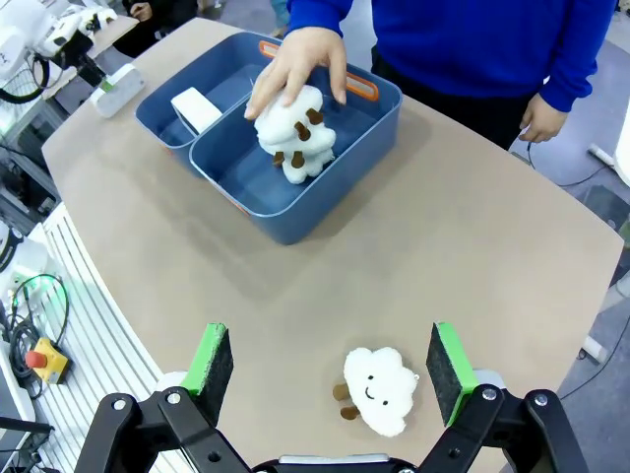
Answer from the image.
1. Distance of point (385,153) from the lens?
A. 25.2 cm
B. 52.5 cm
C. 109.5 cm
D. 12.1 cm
B. 52.5 cm
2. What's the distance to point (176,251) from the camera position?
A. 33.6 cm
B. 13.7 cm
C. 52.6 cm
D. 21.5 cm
C. 52.6 cm
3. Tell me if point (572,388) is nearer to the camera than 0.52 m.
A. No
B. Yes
A. No
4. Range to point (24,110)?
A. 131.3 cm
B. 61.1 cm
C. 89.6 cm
A. 131.3 cm
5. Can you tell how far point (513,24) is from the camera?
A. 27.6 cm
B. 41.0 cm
B. 41.0 cm
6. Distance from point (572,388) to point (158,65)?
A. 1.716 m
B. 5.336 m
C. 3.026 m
A. 1.716 m
